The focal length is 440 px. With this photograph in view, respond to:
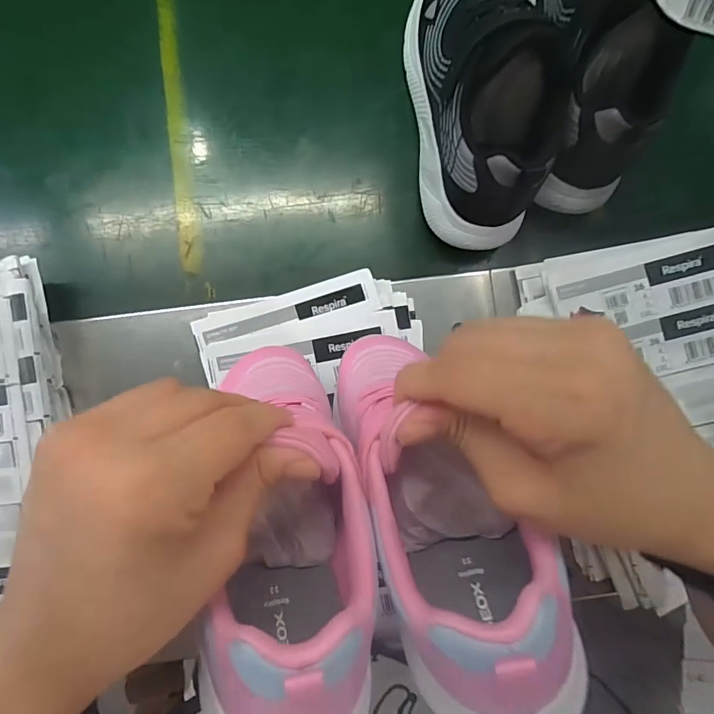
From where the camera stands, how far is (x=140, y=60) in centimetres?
37.8

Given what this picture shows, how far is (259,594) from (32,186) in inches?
14.77

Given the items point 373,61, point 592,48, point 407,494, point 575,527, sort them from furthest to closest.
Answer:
1. point 373,61
2. point 592,48
3. point 407,494
4. point 575,527

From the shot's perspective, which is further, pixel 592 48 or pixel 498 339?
pixel 592 48

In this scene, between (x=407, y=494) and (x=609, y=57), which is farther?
(x=609, y=57)

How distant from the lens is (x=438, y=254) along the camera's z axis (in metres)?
0.39

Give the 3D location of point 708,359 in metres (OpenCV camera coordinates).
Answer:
(0.265, 0.002, 0.362)

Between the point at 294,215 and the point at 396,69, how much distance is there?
15.6 centimetres

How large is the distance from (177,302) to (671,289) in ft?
1.28

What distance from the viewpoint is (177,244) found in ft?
1.20

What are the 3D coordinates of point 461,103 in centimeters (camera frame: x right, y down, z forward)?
(7.0, -17.4, 31.6)

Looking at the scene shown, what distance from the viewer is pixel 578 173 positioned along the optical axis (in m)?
0.36

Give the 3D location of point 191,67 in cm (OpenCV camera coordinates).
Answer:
(-14.6, -25.1, 37.8)

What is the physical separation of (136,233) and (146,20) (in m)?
0.19

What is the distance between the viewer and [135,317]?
327 millimetres

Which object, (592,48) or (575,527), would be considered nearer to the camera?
(575,527)

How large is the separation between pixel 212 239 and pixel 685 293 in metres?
0.38

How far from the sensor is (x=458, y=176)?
333mm

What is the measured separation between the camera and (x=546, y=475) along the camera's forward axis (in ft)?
0.51

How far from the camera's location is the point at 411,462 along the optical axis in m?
0.20

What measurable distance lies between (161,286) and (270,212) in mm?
112

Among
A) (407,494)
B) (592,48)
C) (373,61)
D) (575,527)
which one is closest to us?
(575,527)

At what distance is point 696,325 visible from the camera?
363 mm
